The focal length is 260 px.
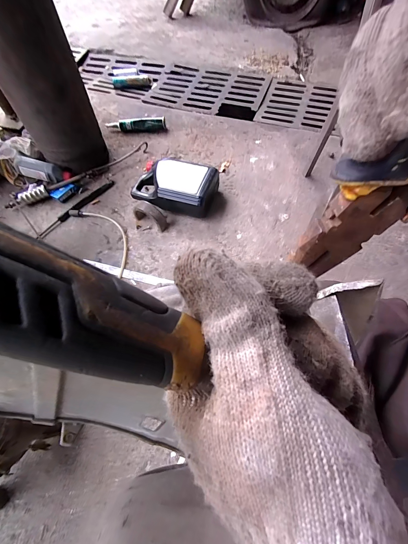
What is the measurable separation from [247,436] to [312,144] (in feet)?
4.387

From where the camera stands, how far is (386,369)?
0.988ft

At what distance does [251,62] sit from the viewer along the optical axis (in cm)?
154.7

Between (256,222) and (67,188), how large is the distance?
0.780 metres

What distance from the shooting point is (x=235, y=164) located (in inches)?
44.27

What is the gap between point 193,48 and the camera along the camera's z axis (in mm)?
1645

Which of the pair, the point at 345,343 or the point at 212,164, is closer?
the point at 345,343

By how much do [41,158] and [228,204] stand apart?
2.623ft

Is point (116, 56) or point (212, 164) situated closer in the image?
point (212, 164)

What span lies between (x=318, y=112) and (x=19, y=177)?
141.8cm

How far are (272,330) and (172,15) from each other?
8.274 feet

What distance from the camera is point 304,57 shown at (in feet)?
5.171

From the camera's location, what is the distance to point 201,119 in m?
1.295

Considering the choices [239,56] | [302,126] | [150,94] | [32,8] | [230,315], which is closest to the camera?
[230,315]

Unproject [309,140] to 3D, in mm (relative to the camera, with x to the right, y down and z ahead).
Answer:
(487, -596, 1181)

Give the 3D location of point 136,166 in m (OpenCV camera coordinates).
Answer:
(-0.298, -0.467, 1.172)

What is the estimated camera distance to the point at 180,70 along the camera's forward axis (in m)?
1.565

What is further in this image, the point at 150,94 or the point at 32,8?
the point at 150,94

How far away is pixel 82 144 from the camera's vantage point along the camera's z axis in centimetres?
102.1

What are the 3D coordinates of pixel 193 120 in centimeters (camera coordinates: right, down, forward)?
(-4.9, -74.3, 129.1)

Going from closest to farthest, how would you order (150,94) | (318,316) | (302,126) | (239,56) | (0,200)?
(318,316) < (0,200) < (302,126) < (150,94) < (239,56)

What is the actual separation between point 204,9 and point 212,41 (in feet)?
1.607

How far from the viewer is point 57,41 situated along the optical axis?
0.791m
